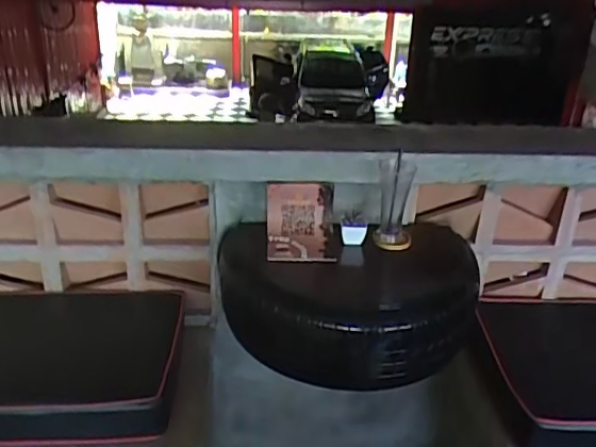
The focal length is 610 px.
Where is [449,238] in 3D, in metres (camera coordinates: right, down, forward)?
(0.361, 0.037, 1.445)

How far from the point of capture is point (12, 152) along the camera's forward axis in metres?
1.155

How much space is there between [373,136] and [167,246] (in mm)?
518

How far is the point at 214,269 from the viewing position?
55.73 inches

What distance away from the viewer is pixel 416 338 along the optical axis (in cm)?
114.7

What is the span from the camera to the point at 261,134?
1.233 metres

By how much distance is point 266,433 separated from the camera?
1.660 metres

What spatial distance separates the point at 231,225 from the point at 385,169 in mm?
353

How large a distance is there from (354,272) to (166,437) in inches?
19.50

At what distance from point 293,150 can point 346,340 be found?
0.383 m

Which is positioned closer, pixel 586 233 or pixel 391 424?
pixel 586 233

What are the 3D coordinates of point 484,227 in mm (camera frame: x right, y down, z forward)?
(462, 9, 1501)

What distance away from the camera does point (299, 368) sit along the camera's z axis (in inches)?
46.08

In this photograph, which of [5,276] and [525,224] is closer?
[5,276]

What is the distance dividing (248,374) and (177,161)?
2.078 feet

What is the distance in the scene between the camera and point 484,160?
1.307 metres

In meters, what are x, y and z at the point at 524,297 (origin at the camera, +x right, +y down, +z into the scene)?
(0.592, 0.193, 1.588)

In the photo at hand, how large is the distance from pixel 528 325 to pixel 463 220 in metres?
0.366

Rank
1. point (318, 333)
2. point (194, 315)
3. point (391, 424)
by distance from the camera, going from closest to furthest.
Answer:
point (318, 333) → point (194, 315) → point (391, 424)

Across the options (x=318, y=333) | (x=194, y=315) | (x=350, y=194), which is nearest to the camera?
(x=318, y=333)

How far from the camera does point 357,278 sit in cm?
128.6

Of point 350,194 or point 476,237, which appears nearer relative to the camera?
point 350,194

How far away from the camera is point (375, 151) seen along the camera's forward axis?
126.2 centimetres
